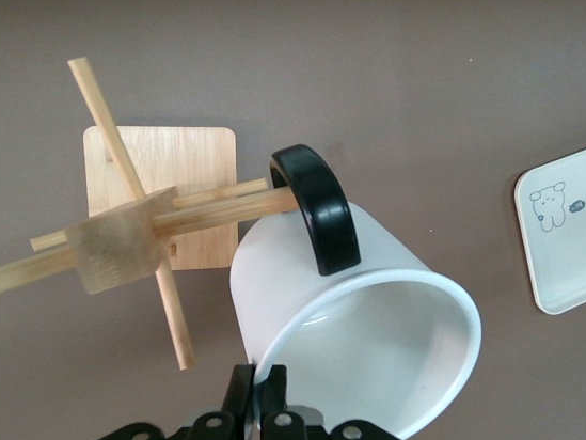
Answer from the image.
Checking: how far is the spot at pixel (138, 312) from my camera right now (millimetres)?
~474 millimetres.
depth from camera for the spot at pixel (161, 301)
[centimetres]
~47.9 centimetres.
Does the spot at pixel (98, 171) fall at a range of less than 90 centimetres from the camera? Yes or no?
Yes.
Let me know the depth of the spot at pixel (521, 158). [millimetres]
~571 millimetres.
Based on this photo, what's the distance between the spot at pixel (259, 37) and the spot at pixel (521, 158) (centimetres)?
~38.4 centimetres.
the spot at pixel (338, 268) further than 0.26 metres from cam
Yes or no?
No.
